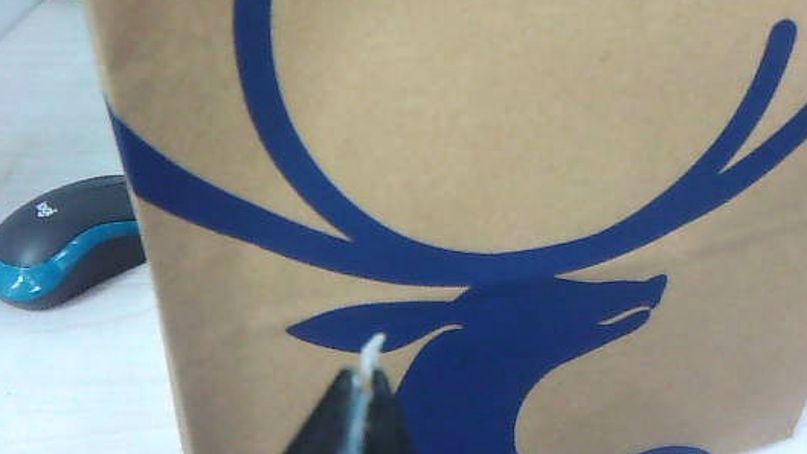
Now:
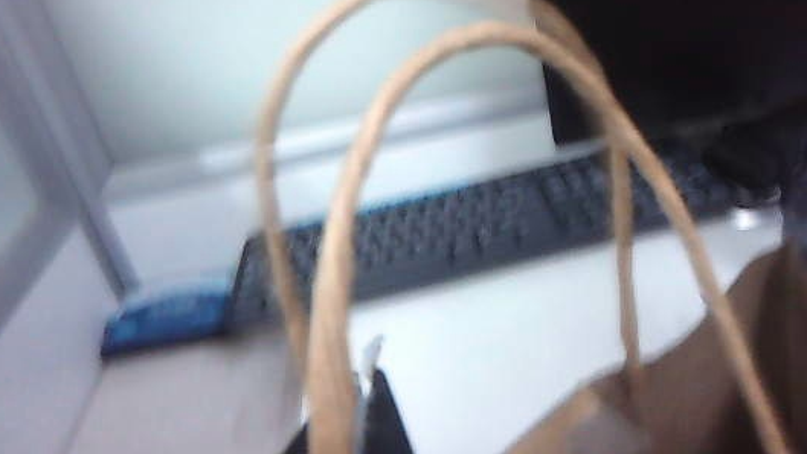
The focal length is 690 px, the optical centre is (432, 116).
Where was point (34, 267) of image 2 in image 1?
out of view
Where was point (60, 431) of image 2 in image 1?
[11, 15]
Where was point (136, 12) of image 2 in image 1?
out of view
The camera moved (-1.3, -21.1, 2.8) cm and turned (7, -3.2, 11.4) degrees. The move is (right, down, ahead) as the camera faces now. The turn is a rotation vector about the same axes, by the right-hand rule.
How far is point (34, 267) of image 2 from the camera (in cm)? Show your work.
Same point in image 1: out of view, so can't triangulate
Depth ≈ 60.7 cm
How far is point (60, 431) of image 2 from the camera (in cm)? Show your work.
Same point in image 1: (11, 15)
Lens distortion: small
With the camera's turn undone = (11, 15) rotated by (-7, 3.2, -11.4) degrees = (60, 180)
Parallax in y = 180 − 431 = -251 px
Pixels from centre = 180 − 116 = 64 px
Depth = (focal length × move down − pixels from centre × move ahead) ÷ parallax = (690 × (-21.1) − 64 × 2.8) ÷ (-251) = (-14559 − 179.2) ÷ (-251) = -14738.2 ÷ (-251) = 58.7 cm
